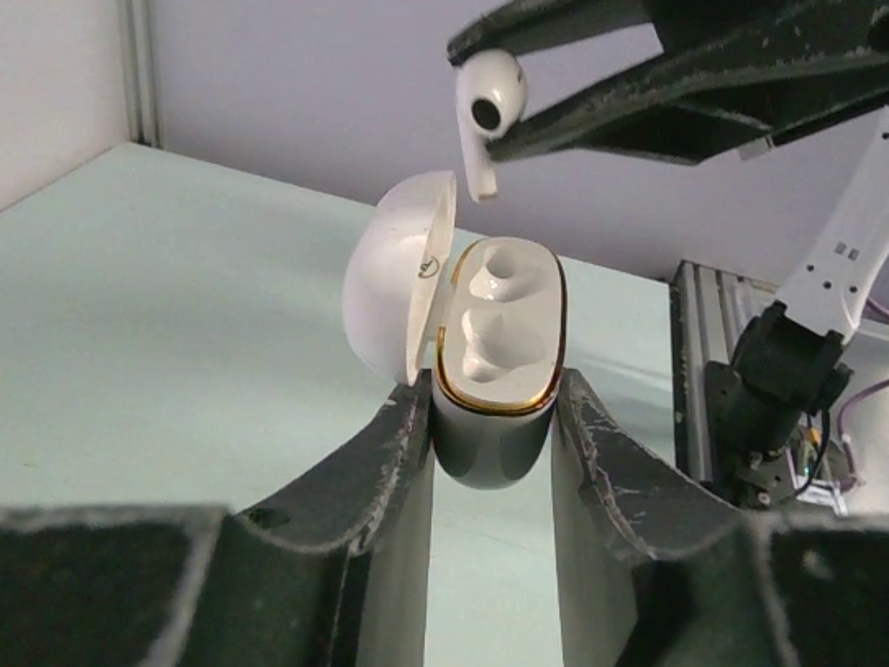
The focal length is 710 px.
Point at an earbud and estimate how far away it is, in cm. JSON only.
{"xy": [491, 87], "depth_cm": 13.4}
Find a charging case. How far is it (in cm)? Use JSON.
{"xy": [481, 308], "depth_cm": 13.0}
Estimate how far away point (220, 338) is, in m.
0.634
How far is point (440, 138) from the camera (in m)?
0.889
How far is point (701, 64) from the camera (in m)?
0.138
